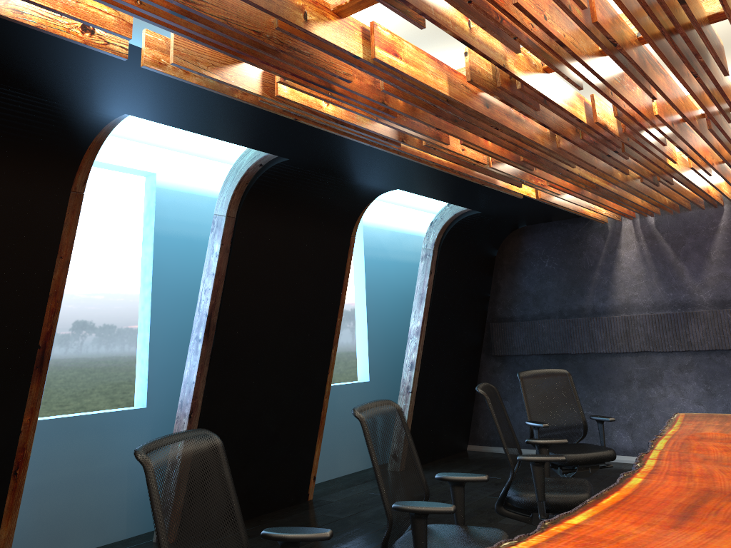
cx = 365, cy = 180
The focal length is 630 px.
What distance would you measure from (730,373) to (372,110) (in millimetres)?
5832

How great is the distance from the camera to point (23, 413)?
165 inches

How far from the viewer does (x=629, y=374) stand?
7758 millimetres

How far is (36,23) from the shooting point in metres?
2.71

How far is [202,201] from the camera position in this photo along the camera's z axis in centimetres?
669

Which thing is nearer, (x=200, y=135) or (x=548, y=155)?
(x=548, y=155)

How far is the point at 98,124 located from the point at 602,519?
3602mm

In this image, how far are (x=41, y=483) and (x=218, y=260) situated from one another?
7.16 feet

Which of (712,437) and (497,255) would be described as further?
(497,255)

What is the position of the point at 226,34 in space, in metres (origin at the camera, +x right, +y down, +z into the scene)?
(-0.63, -0.66, 2.82)

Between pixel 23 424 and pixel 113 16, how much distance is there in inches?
118

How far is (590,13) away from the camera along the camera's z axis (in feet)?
9.42

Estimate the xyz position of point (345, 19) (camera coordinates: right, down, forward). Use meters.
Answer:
(-0.10, -0.79, 3.09)

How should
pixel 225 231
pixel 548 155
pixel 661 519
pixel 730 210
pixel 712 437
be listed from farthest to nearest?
pixel 730 210, pixel 225 231, pixel 548 155, pixel 712 437, pixel 661 519

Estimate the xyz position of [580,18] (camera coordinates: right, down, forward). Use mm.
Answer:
(984, -740, 2861)

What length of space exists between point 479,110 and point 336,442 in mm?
5244

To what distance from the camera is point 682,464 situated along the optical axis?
344cm

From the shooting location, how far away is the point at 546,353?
27.6 ft

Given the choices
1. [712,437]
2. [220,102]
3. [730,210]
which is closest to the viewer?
[220,102]

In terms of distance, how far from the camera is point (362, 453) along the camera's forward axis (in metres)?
7.90

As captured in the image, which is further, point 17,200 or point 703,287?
point 703,287

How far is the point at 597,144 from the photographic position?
4.81 m

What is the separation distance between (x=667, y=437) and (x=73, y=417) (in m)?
4.62
